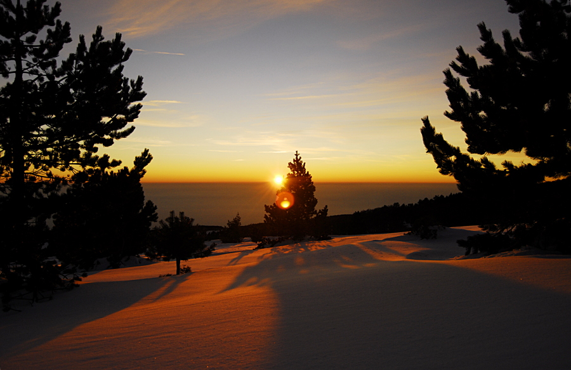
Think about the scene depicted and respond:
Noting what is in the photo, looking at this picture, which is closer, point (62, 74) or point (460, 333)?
point (460, 333)

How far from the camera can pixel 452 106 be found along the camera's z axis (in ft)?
28.8

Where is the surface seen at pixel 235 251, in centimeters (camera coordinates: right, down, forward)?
(-383, 501, 2448)

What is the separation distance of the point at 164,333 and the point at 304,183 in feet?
72.4

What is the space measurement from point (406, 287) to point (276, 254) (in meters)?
13.6

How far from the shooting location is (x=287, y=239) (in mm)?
26297

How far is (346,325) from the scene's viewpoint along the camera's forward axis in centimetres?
386

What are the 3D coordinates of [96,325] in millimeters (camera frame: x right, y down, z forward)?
(-3106, 2300, 5289)

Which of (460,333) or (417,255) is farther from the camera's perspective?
(417,255)

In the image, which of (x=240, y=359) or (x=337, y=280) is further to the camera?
(x=337, y=280)

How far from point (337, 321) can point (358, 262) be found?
7.58m

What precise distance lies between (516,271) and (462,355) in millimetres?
3440

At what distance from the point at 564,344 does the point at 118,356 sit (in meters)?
4.36

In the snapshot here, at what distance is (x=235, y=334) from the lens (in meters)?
3.86

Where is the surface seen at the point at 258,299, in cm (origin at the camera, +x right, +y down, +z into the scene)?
(-46, 197, 553)

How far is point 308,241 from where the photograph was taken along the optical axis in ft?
84.1

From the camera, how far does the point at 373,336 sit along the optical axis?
3.44 m

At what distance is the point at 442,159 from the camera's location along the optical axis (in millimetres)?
9391

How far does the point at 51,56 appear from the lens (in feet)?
29.9

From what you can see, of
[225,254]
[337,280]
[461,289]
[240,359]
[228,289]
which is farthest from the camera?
[225,254]

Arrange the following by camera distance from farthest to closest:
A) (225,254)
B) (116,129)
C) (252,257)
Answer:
(225,254) > (252,257) > (116,129)

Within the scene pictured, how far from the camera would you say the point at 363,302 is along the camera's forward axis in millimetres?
4715

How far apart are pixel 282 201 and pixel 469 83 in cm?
1874
